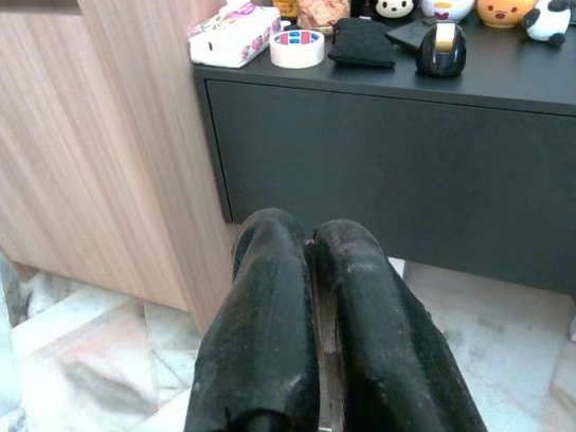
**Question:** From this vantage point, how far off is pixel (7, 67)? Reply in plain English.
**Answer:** Pixel (7, 67) lies at roughly 26.3in from the camera.

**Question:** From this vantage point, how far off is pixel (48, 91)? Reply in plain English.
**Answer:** Pixel (48, 91) lies at roughly 26.3in from the camera.

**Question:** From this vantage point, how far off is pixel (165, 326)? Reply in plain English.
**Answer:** Pixel (165, 326) lies at roughly 41.0in from the camera.

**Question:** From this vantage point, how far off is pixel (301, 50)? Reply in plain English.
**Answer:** Pixel (301, 50) lies at roughly 28.0in from the camera.

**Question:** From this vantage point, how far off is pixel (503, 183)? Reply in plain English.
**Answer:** Pixel (503, 183) lies at roughly 26.4in from the camera.

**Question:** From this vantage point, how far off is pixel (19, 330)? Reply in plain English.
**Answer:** Pixel (19, 330) lies at roughly 41.8in from the camera.

